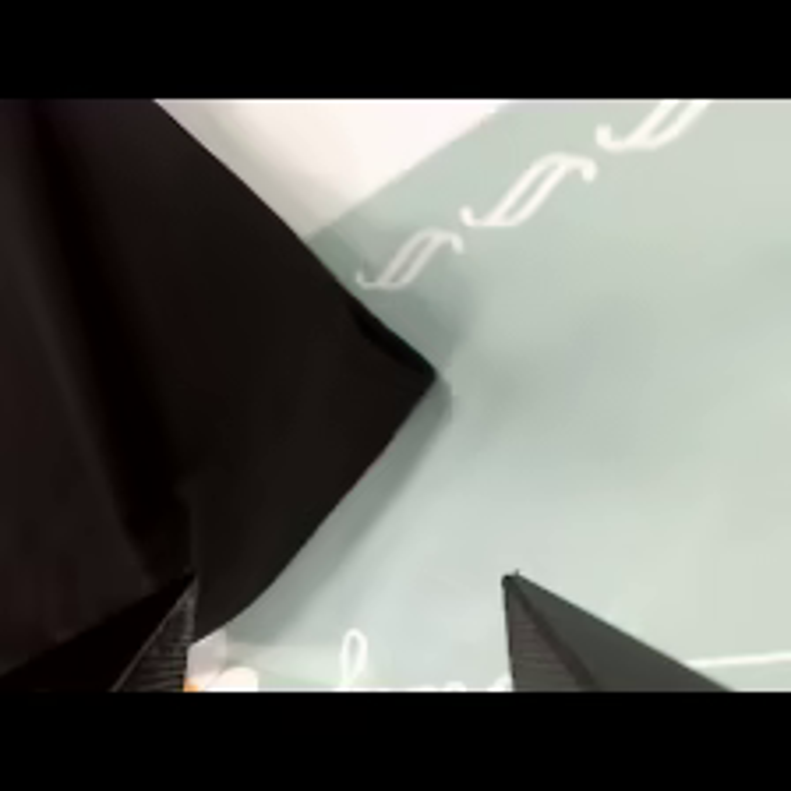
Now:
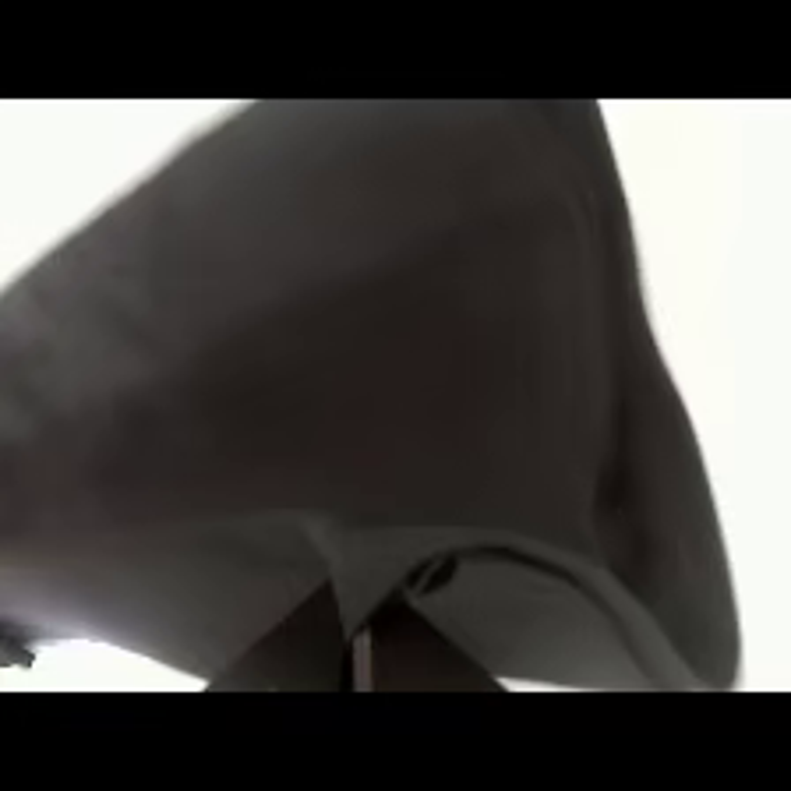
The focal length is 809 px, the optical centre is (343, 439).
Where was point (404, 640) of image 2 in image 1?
on the gripper
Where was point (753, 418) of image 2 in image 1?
out of view
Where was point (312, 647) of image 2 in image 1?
on the gripper
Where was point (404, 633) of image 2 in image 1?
on the gripper
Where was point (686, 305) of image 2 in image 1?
out of view
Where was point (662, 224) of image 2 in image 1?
out of view
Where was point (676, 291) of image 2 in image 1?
out of view
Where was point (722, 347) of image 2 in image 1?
out of view
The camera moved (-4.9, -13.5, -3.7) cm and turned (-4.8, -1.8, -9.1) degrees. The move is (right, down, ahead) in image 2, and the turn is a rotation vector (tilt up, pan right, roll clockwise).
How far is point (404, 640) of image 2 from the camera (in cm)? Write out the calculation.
In image 1: it moves with the camera, so can't triangulate
Depth: about 15.1 cm
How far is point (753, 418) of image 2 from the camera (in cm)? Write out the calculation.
In image 1: out of view, so can't triangulate
Depth: about 18.2 cm
